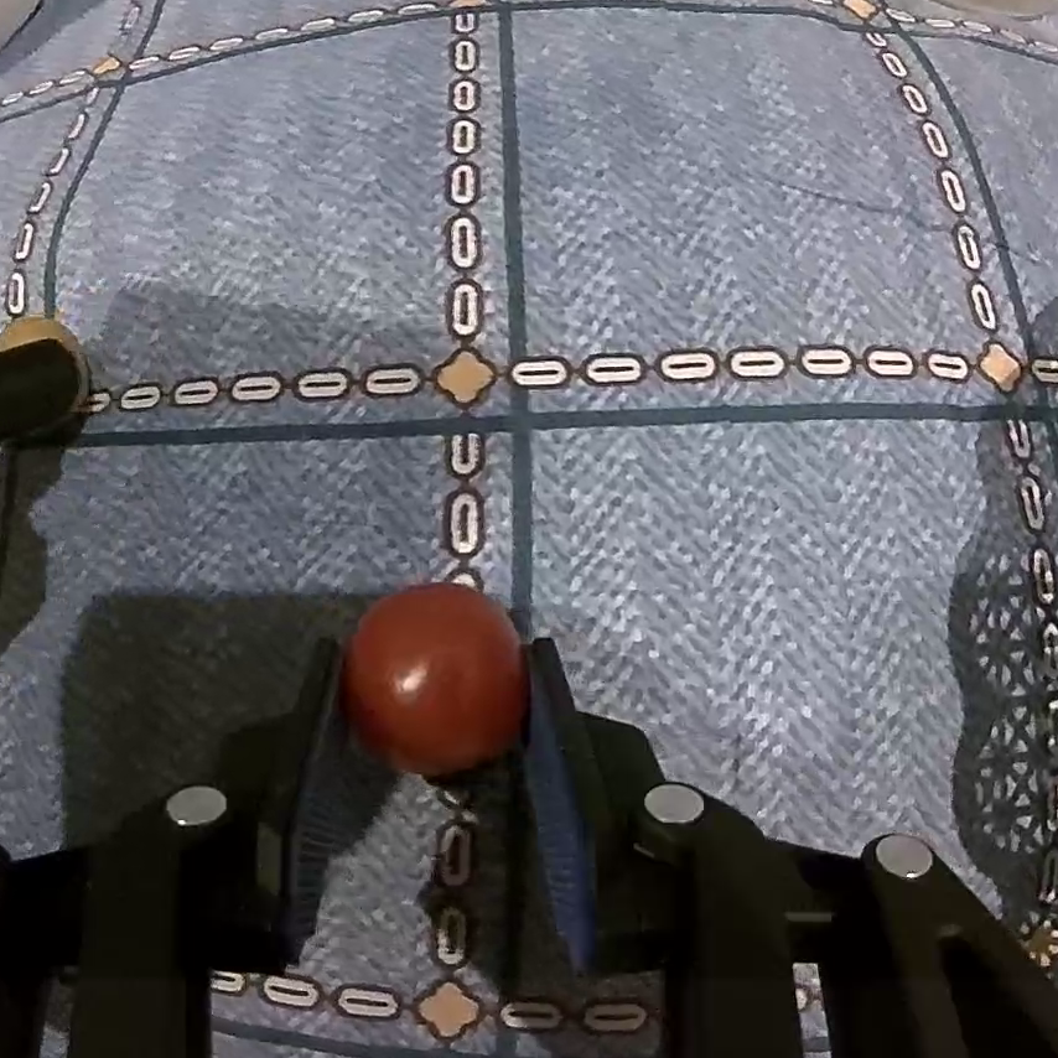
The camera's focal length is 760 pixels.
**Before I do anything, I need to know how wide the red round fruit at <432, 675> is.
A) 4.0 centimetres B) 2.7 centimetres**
B) 2.7 centimetres

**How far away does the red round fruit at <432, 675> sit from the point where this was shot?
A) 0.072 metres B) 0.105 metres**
B) 0.105 metres

